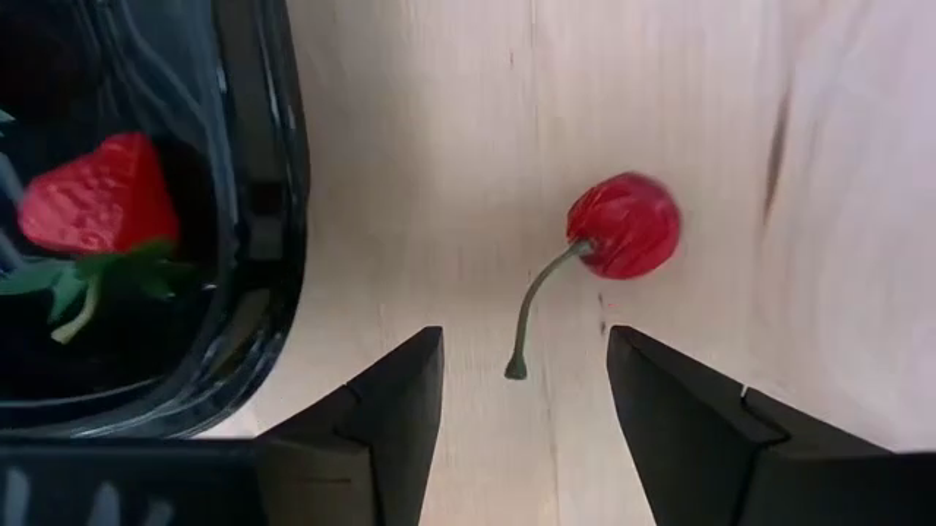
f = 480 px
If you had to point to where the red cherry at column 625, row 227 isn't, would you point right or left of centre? Left.
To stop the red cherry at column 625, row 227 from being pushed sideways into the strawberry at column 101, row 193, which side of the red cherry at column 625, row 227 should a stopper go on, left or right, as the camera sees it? Left.
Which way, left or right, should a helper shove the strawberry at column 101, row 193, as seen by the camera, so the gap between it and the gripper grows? Left.
